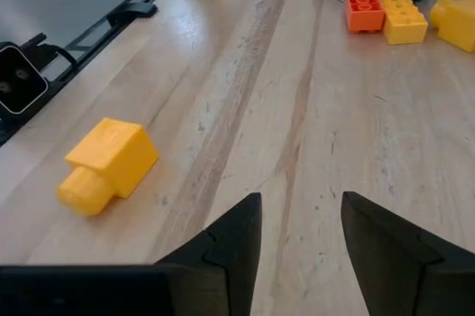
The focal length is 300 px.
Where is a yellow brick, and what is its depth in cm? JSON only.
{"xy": [405, 23], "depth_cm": 27.3}
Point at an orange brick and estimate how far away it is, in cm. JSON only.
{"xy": [365, 13], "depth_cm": 28.8}
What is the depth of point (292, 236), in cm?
16.3
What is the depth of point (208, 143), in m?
0.216
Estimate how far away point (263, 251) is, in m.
0.159
